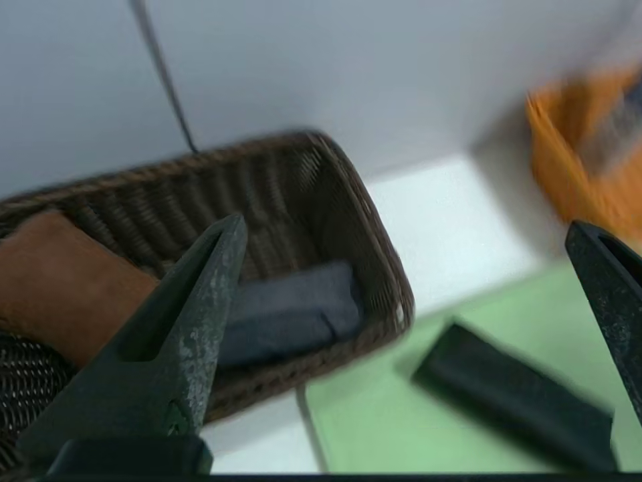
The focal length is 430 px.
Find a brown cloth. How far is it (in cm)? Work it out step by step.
Position in the image: (55, 290)
Edges: (23, 336), (91, 238)
Apparent size = √((91 − 23)² + (336 − 238)²) = 119 px
Actual size ≈ 8.0 cm
Distance = focal length × actual size / apparent size = 430 × 8.0 / 119 = 28.9 cm
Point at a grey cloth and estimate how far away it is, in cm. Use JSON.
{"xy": [298, 312], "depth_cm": 32.2}
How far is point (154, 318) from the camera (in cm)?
8.2
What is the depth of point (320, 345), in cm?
32.9
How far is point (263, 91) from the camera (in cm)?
32.2
